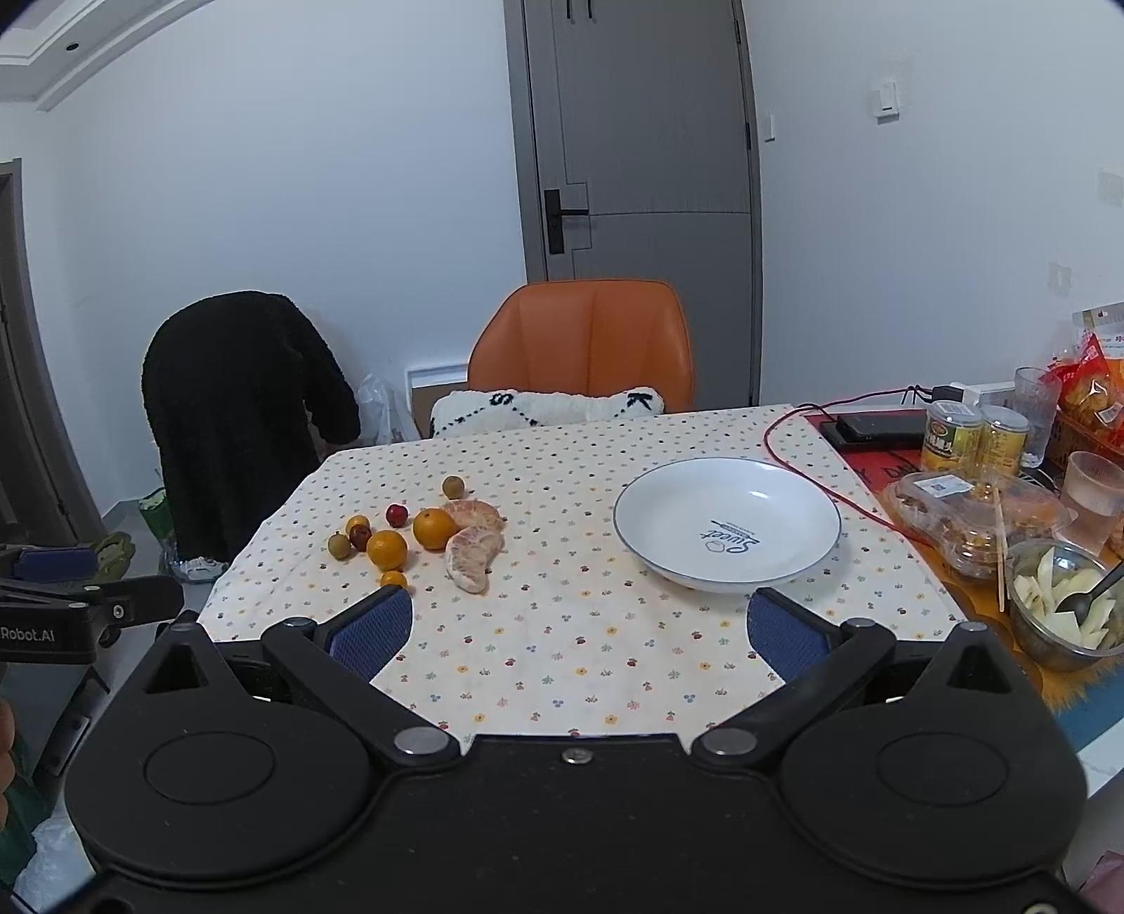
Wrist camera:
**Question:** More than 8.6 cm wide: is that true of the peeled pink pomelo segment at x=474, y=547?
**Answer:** no

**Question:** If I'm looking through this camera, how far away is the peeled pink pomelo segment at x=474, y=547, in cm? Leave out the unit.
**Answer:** 48.6

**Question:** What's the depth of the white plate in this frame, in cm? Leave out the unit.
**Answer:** 49.8

